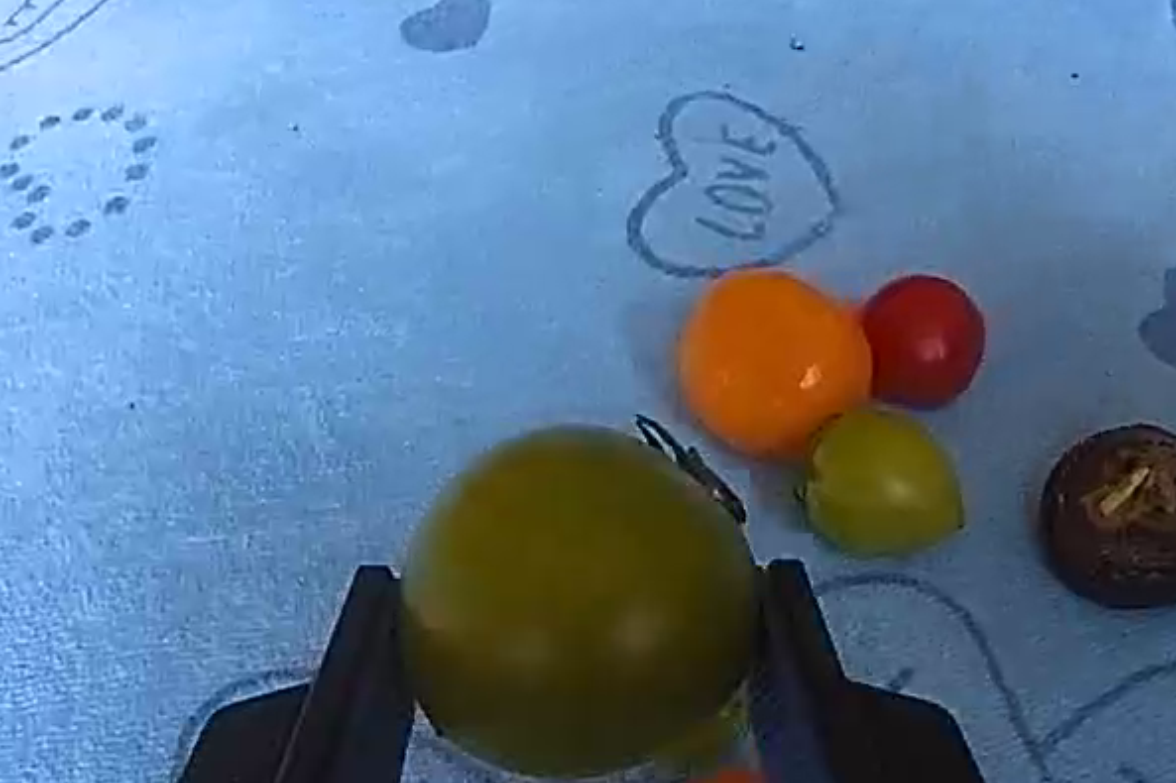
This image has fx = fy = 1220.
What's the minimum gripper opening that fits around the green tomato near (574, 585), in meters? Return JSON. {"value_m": 0.032}
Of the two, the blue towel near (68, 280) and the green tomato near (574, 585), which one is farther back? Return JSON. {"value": "blue towel"}
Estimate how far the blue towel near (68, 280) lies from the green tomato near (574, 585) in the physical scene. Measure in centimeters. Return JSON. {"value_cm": 23.8}
